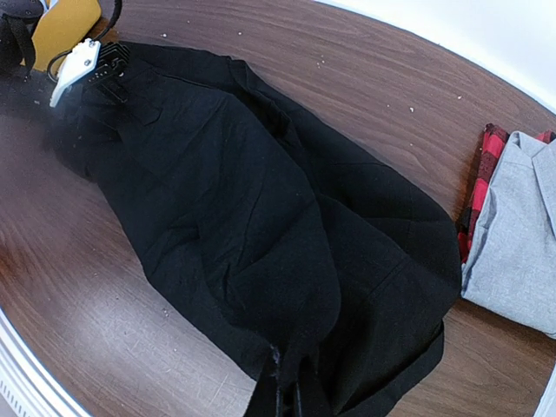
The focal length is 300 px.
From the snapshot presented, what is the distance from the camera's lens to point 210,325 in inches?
10.07

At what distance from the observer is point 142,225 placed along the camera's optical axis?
0.971ft

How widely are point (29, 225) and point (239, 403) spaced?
39.0cm

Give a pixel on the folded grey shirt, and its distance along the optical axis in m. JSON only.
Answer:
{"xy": [518, 234], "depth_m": 0.242}

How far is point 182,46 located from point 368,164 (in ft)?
1.127

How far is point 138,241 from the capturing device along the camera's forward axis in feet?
0.960

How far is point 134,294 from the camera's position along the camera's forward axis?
29.4 centimetres

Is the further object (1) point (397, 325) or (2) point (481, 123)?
(2) point (481, 123)

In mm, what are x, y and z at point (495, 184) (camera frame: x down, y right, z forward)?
(-24, 233, 264)

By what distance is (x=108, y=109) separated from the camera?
33.2 centimetres

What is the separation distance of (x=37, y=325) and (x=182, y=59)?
1.430 feet

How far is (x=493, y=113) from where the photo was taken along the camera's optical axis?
0.332 metres

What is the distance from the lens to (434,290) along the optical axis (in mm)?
231

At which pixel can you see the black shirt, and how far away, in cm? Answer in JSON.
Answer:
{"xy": [243, 199], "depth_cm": 26.5}

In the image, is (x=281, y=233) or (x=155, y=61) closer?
(x=281, y=233)

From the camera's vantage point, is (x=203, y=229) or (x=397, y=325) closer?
(x=397, y=325)

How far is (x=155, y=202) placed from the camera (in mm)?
300

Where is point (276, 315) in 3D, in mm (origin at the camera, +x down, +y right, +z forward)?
(85, -4, 219)

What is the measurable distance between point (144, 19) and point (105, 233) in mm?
414
